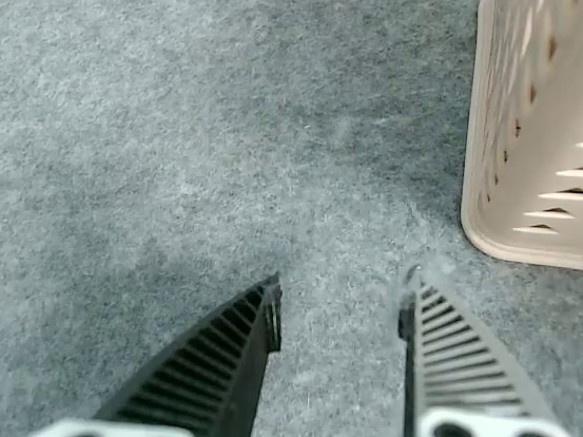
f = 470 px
- Pixel <28, 309> — depth?
- 0.223 meters.
- What's the depth of pixel <6, 141> in this frame?
- 0.261 meters.
- Any idea how far pixel <199, 424> is from pixel <269, 373>?
- 0.112 meters.
- Looking at this photo, what's the depth of pixel <199, 424>?
- 0.083 meters.
- Does the camera see pixel <269, 373> from a shorter distance than pixel <227, 176>?
- Yes.
